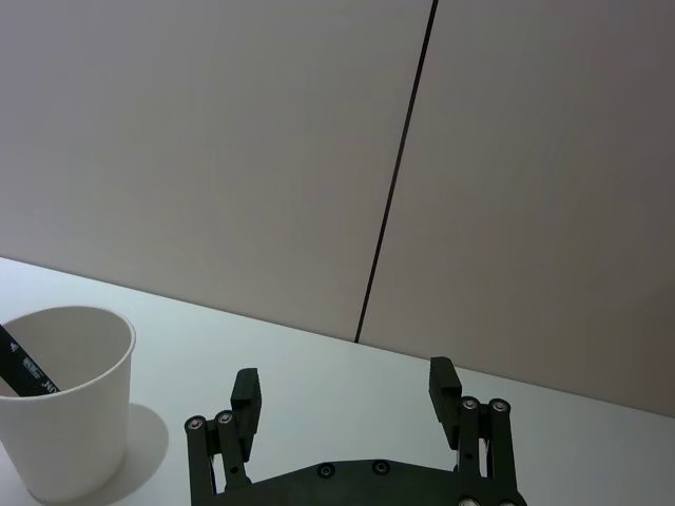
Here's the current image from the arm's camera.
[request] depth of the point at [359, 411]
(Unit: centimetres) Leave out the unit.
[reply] 40.8
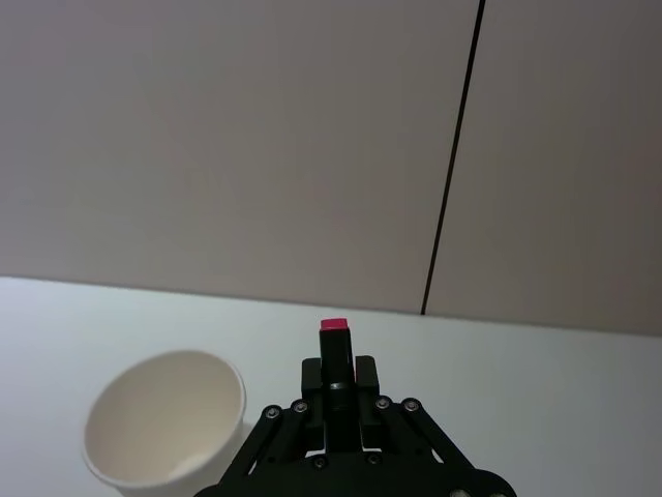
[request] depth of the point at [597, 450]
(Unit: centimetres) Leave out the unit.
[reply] 31.5
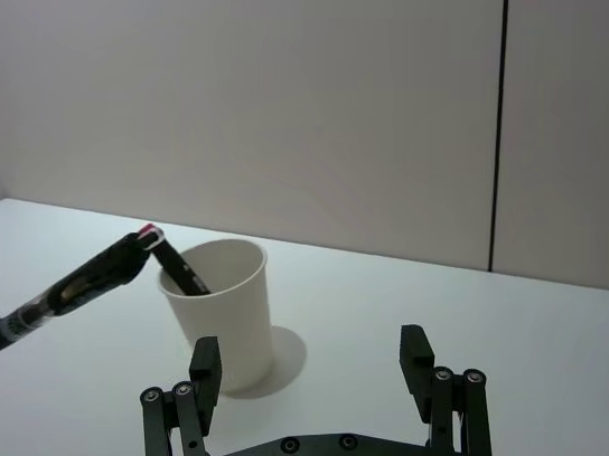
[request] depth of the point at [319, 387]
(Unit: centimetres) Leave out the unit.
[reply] 39.0
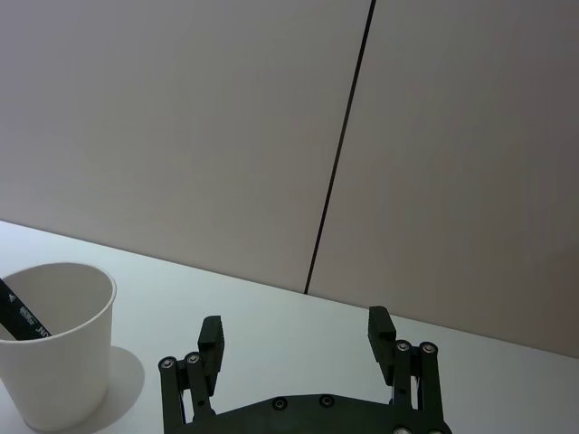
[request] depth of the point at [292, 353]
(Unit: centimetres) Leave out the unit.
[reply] 40.3
